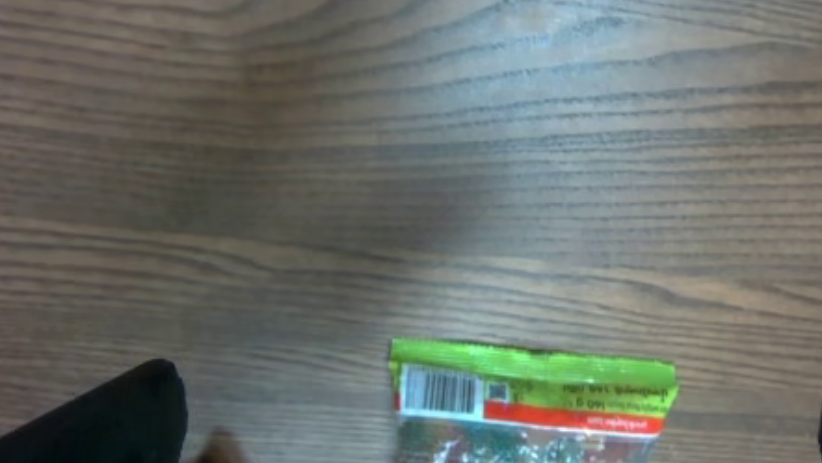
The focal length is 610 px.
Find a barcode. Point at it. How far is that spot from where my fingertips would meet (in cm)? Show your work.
Where the fingertips would meet: at (487, 396), depth ≈ 9.5 cm
Barcode: at (439, 393), depth ≈ 27.4 cm
Forward = object depth − fingertip depth = 27.4 − 9.5 = 17.9 cm
Right of the fingertips ≈ -2.3 cm
Down from the fingertips ≈ 6.2 cm
Straight-line distance = √(forward² + right² + down²) = √(17.9² + (-2.3)² + 6.2²) = 19.1 cm
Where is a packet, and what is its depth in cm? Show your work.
Location: (530, 424)
Opposite edges: (398, 426), (662, 426)
Apparent size = 662 − 398 = 264 px
Physical size ≈ 12.7 cm
Distance from the camera = focal length × physical size / apparent size = 610 × 12.7 / 264 = 29.3 cm
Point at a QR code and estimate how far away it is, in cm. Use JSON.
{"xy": [497, 387], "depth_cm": 28.1}
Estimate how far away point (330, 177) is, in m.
0.273
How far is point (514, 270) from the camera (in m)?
0.291
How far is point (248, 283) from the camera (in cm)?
27.6
